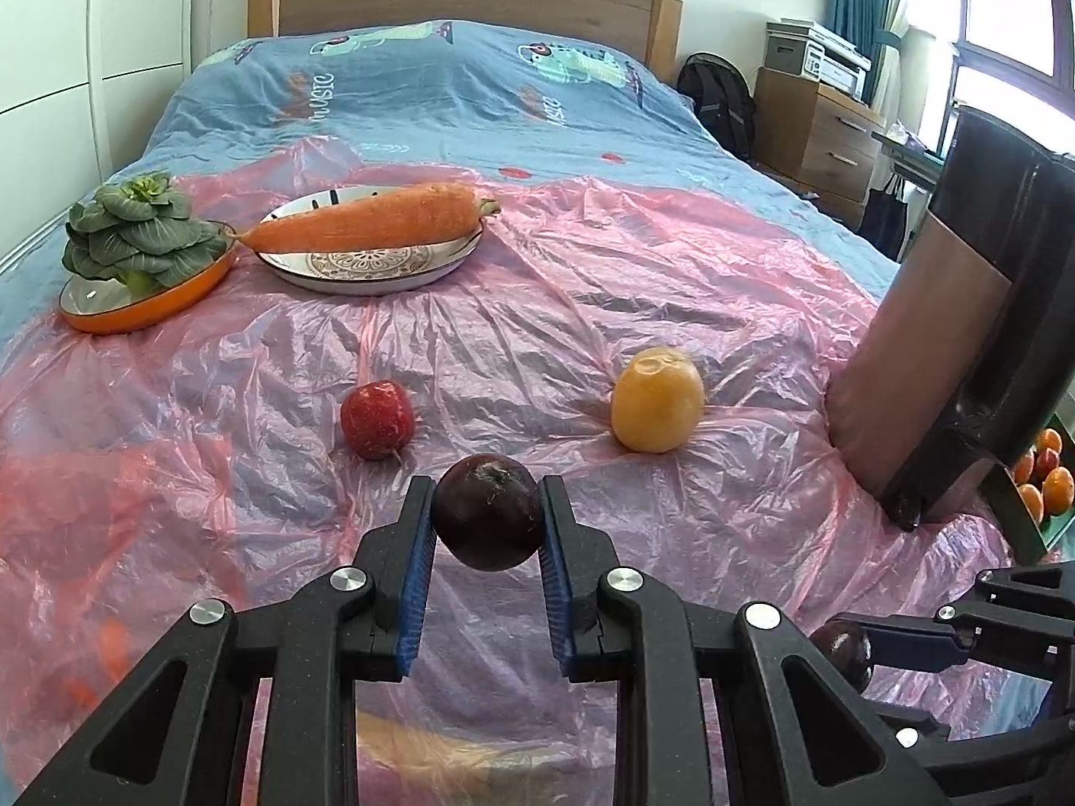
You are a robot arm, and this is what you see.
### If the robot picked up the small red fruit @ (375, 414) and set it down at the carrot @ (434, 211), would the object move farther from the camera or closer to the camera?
farther

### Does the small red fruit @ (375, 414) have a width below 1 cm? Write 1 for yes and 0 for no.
0

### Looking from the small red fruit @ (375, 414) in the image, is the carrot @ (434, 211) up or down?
up

